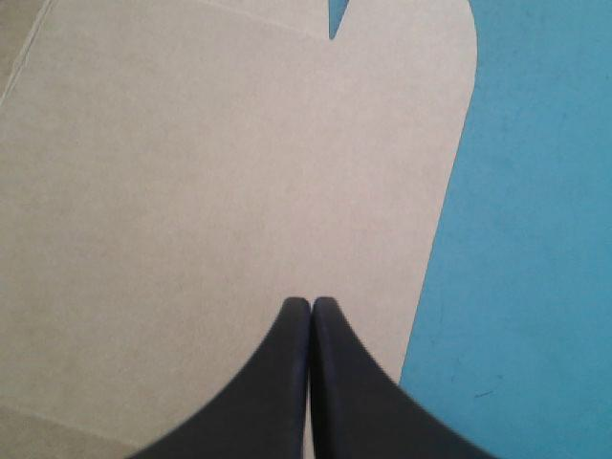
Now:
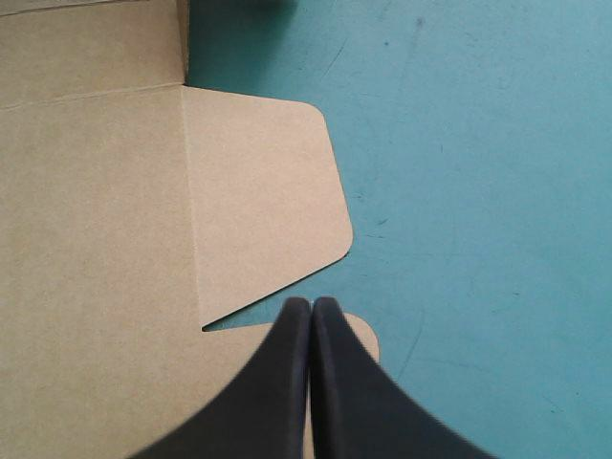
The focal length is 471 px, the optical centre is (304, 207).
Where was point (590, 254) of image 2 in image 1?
[574, 336]
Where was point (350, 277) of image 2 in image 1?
hidden
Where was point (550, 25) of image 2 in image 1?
[568, 41]
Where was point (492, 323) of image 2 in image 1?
[471, 416]
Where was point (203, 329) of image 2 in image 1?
hidden
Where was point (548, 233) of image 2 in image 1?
[535, 314]
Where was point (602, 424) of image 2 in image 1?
out of view
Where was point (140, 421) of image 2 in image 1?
out of view
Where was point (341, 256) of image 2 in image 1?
hidden
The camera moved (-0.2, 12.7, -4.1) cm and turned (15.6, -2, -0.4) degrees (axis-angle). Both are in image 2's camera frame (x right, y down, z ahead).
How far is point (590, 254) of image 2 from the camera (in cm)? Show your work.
In image 1: (574, 336)
Lens distortion: small
Without the rotation = (574, 336) rotated by (-15.6, 2, 0.4) degrees = (631, 497)
Shift in y = 497 − 254 = 243 px
Pixels from centre = 497 − 207 = 290 px
Depth = (focal length × move down − pixels from centre × move ahead) ÷ shift = (471 × 12.7 − 290 × (-4.1)) ÷ 243 = (5981.7 − (-1189)) ÷ 243 = 7170.7 ÷ 243 = 29.5 cm
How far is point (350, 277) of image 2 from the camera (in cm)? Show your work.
In image 1: hidden, so can't triangulate
Depth by eye ≈ 28.2 cm
